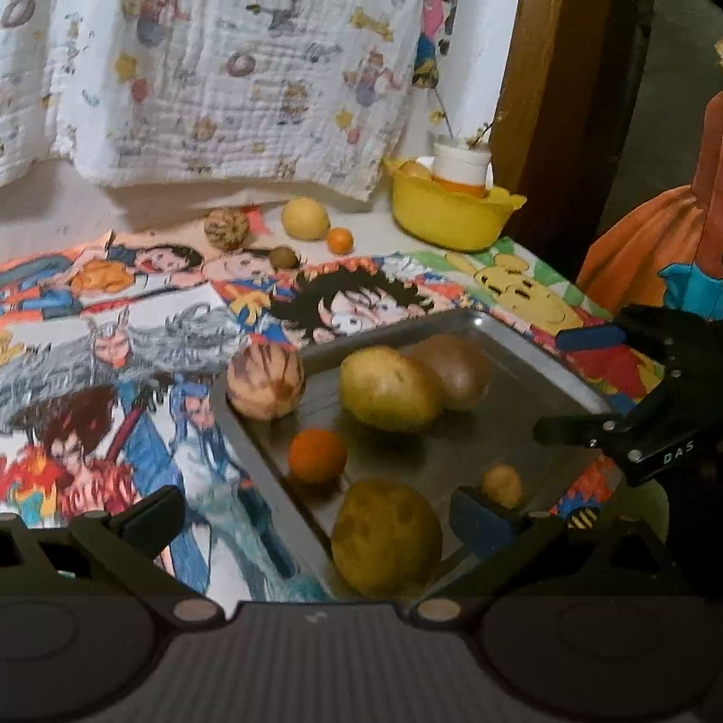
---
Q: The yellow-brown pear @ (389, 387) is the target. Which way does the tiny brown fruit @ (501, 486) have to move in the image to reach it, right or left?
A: left
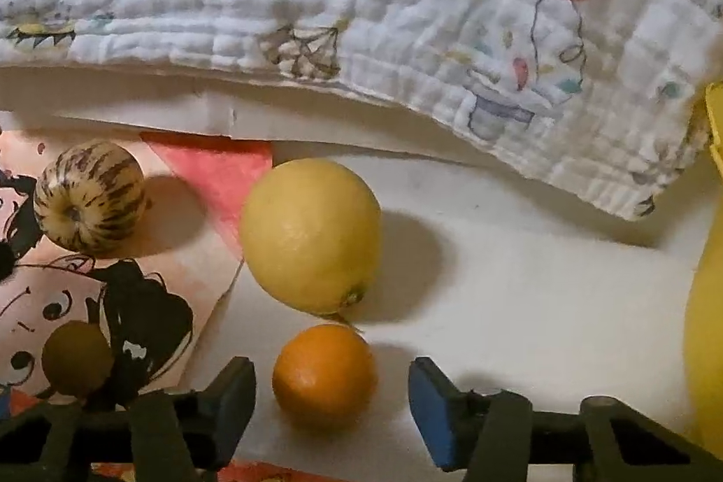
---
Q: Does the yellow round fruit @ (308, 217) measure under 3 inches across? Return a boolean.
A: True
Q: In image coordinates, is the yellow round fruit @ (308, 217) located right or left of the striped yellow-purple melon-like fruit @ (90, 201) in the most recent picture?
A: right
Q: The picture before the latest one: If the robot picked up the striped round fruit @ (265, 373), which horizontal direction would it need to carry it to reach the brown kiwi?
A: right
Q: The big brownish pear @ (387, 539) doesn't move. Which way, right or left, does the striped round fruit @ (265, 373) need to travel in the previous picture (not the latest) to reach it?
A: right
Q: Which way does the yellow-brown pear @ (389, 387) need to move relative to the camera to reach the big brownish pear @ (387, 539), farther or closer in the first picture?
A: closer
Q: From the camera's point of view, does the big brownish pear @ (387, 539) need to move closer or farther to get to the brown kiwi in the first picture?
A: farther
